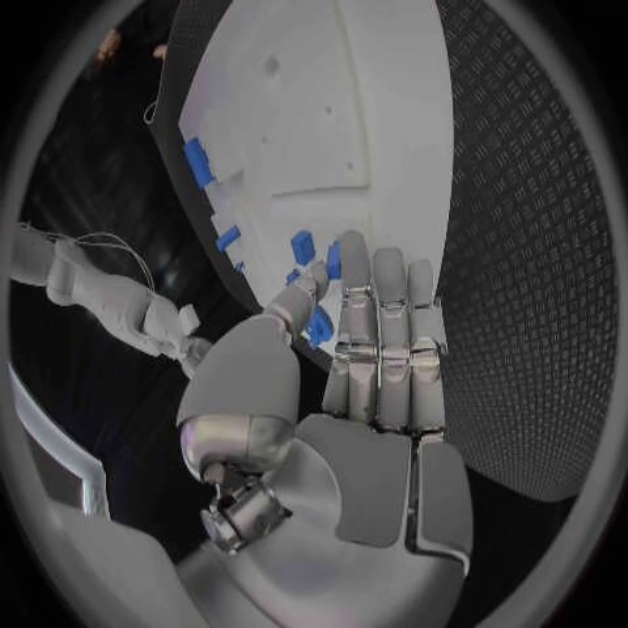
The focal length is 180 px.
The picture puts pixel (406, 373) at a depth of 8.4cm.
The z-distance from the camera to pixel (264, 263) is 26.6cm.
Pixel (261, 170) has a depth from the camera of 15.4cm.
The depth of pixel (363, 223) is 11.5cm.
Looking at pixel (217, 149) and pixel (284, 173), the one further back is pixel (217, 149).
The direct distance between pixel (363, 223) and pixel (327, 230) works out to 3.4cm.
